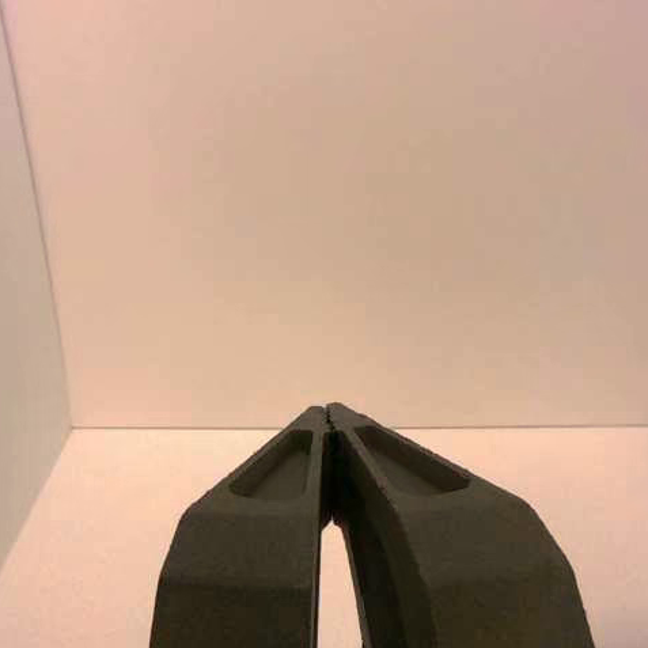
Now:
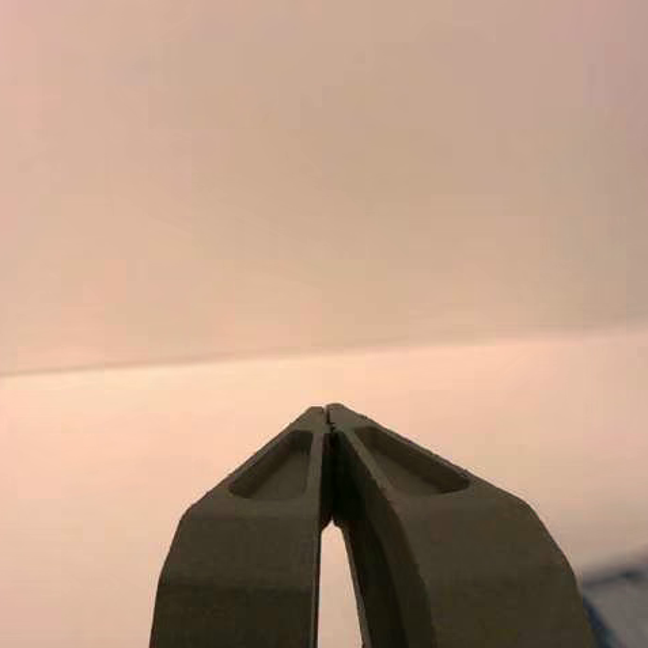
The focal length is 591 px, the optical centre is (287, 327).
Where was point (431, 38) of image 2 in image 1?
[552, 152]
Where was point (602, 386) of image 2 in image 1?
out of view
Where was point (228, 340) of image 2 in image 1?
hidden
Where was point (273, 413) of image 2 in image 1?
hidden
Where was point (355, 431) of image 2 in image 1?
on the gripper
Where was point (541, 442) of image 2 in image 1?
out of view
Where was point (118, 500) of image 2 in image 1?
hidden
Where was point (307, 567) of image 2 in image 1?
on the gripper
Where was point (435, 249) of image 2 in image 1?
[545, 352]
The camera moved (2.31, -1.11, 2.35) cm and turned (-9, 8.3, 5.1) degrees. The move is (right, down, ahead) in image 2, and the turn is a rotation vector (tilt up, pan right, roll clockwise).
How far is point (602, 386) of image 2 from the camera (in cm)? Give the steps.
In image 1: out of view, so can't triangulate
Depth by eye ~ 67.7 cm
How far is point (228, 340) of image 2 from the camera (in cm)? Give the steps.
In image 1: hidden, so can't triangulate
Depth by eye ~ 72.2 cm
